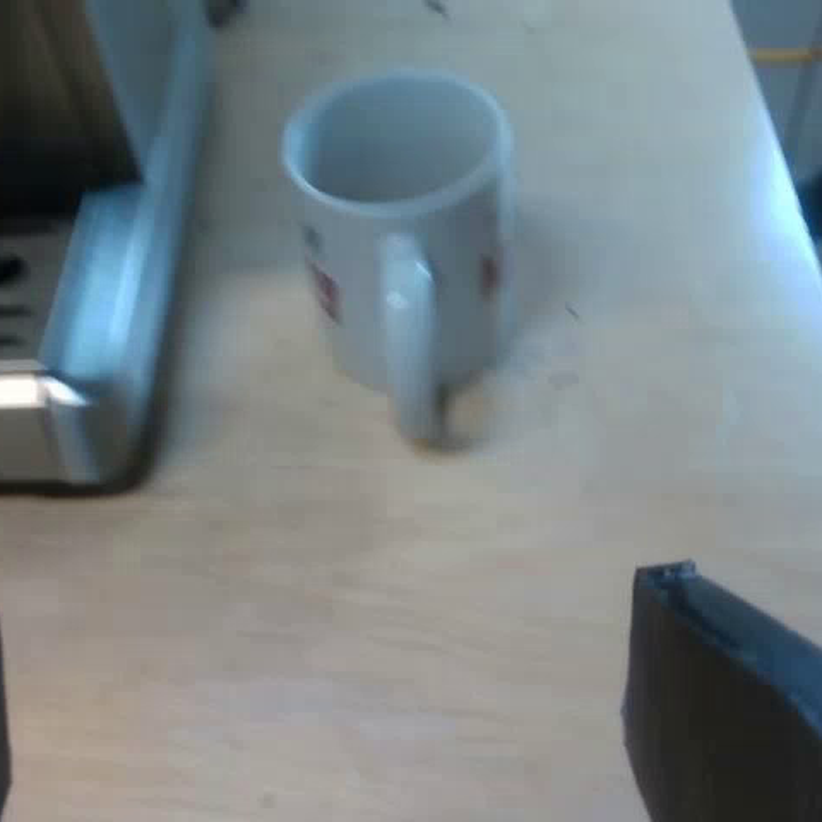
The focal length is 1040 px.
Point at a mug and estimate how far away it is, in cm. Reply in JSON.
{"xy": [406, 238], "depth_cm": 36.1}
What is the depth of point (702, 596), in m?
0.10
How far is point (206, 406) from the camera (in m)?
0.44
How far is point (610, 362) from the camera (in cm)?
42.5
